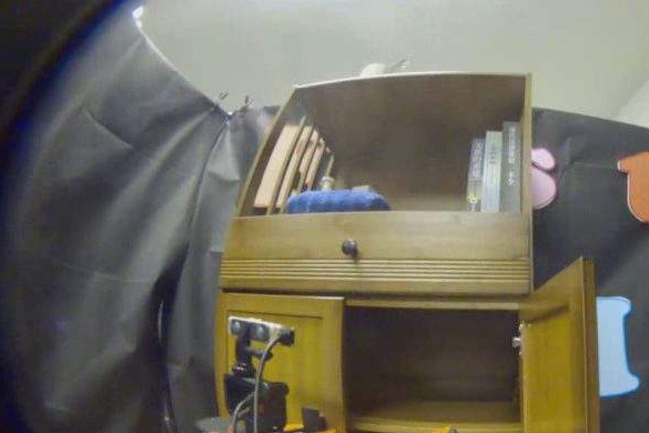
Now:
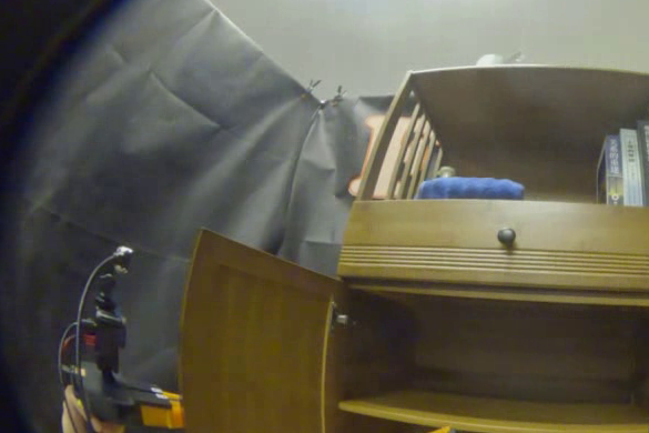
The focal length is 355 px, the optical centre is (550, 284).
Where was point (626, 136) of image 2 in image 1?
[491, 138]
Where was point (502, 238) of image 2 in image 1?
[345, 249]
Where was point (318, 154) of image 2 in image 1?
[223, 166]
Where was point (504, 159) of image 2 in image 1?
[389, 164]
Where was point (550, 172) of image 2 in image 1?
[431, 176]
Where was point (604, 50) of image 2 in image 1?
[519, 47]
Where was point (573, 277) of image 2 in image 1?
[409, 283]
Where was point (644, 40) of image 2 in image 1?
[560, 37]
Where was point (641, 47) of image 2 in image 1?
[557, 43]
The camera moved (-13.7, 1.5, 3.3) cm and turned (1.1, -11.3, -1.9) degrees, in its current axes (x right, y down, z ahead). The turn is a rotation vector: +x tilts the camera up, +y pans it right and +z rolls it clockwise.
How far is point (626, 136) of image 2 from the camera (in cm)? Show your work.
Match in image 1: (491, 138)
Lens distortion: too large to triangulate
Depth by eye: about 71.5 cm
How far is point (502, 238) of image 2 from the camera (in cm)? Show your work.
Match in image 1: (345, 249)
Lens distortion: too large to triangulate
Depth by eye: about 48.6 cm
